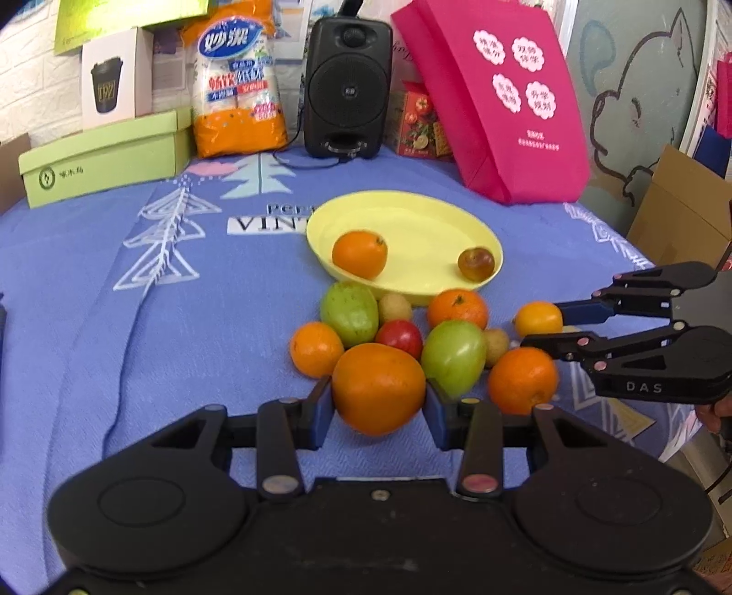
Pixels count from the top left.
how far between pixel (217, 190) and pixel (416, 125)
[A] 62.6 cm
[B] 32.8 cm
[B] 32.8 cm
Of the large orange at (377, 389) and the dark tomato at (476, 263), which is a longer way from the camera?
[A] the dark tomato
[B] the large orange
[A] the dark tomato
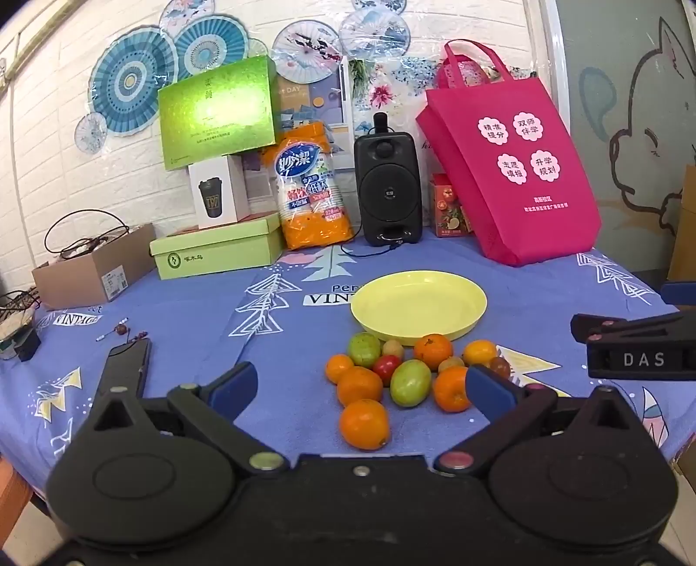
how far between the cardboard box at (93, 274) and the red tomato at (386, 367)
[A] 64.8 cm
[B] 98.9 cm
[A] 64.8 cm
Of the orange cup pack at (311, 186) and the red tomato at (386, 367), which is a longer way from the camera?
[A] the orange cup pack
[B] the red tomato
[A] the orange cup pack
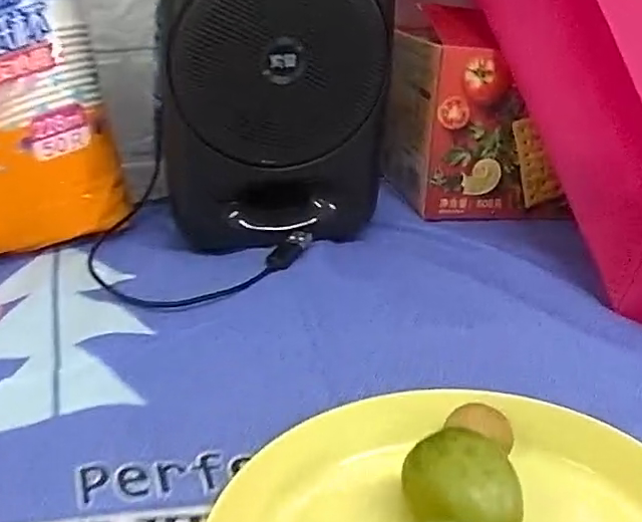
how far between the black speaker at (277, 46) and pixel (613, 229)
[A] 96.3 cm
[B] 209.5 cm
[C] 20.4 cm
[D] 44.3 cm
[C] 20.4 cm
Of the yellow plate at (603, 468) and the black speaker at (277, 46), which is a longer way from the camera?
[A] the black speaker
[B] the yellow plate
[A] the black speaker
